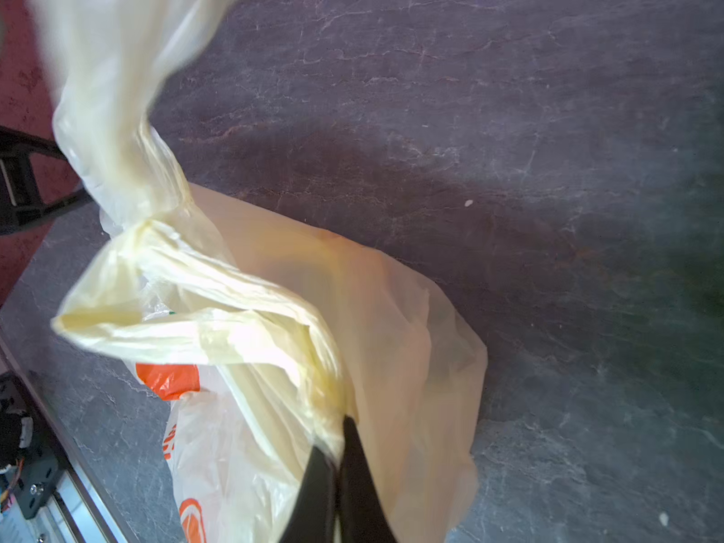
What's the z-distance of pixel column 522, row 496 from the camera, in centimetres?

22.6 centimetres

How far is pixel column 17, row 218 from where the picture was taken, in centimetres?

17.7 centimetres

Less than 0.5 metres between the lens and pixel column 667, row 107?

yes

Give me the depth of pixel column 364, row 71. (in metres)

0.378 metres

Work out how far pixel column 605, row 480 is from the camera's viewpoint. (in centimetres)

21.8 centimetres

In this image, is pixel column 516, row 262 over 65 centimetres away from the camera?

no

